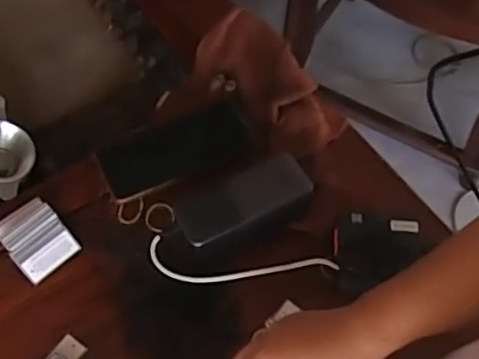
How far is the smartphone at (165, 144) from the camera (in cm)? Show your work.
Opposite edges: (104, 179), (246, 124)
Real span across the view ≈ 16.7 cm
Span in the image = √((246 - 104)² + (179 - 124)²) = 152 px
Focal length ≈ 610 px
Distance from the camera = focal length · real span / span in the image = 610 · 16.7 / 152 = 67.0 cm
